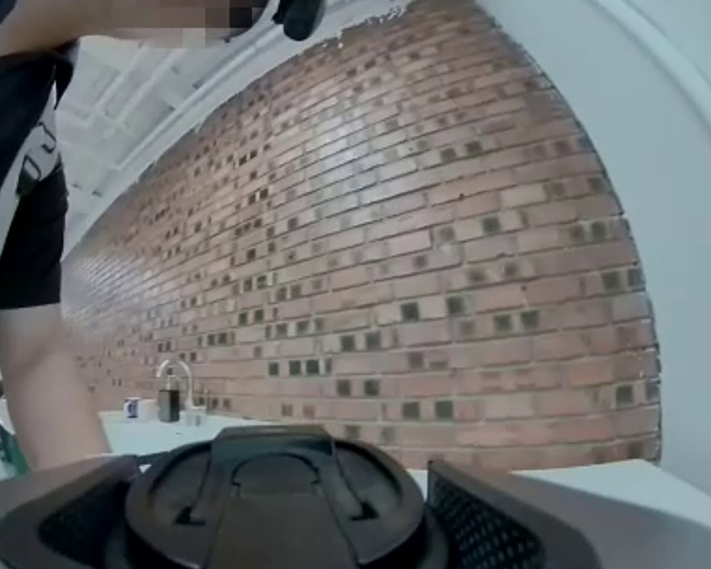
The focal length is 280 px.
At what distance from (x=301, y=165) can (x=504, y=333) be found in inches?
32.83

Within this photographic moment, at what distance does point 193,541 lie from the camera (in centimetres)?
4.4

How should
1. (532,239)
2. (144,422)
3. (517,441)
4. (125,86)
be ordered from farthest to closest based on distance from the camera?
(125,86) > (144,422) > (532,239) > (517,441)

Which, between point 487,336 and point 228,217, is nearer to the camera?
point 487,336

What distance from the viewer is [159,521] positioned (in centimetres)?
4.7

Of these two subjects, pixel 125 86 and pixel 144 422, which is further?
pixel 125 86

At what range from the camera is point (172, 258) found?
1199 mm

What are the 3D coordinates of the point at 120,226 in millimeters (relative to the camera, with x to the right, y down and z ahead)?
(-1672, -494, 1616)

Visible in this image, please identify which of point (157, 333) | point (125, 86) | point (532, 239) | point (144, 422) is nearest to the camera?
point (532, 239)

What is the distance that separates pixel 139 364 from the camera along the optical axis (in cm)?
113.3

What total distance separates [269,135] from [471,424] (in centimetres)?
124.4

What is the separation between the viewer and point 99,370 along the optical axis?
1.335 m

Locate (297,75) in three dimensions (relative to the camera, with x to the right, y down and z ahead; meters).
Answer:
(-0.212, -0.971, 1.168)

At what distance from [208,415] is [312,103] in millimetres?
1292

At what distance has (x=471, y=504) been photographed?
72 millimetres

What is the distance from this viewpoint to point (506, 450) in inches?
21.97

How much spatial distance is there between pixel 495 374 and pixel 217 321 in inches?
35.84

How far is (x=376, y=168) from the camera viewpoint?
873 mm

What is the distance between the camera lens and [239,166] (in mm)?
1144

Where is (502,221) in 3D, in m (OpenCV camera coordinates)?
(0.365, -0.159, 0.699)

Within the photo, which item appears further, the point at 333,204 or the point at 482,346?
the point at 333,204

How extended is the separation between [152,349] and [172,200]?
83.2cm

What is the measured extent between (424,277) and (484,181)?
299 millimetres
